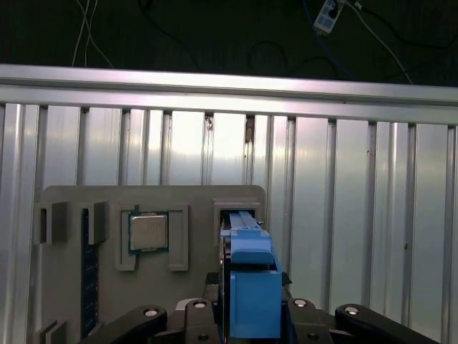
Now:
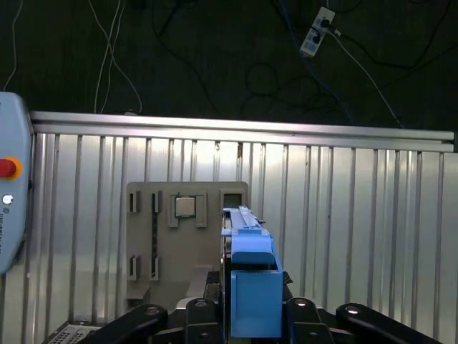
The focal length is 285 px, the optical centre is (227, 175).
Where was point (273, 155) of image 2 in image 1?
[306, 138]
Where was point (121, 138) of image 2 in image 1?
[35, 107]
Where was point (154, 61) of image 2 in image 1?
[139, 40]
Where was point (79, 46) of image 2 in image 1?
[50, 22]
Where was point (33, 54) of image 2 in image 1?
out of view
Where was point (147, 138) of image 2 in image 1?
[83, 107]
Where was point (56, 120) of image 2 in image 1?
out of view
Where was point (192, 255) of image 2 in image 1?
hidden
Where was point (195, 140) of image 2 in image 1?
[169, 111]
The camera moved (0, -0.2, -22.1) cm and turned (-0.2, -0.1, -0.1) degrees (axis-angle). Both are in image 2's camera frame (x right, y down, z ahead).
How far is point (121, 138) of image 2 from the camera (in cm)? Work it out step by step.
In image 1: (35, 107)
Lens distortion: small
Without the rotation = (35, 107) rotated by (0.2, 0.1, 0.1) degrees = (36, 106)
Parallax in x = 36 − 121 = -85 px
Pixels from centre = 36 − 227 = -191 px
Depth = (focal length × move right − pixels from centre × move ahead) / parallax = (285 × 0 − (-191) × (-22.1)) / (-85) = (0 − 4221.1) / (-85) = -4221.1 / (-85) = 49.7 cm
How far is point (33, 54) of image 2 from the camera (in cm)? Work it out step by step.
In image 1: out of view, so can't triangulate
Depth by eye ≈ 134.2 cm
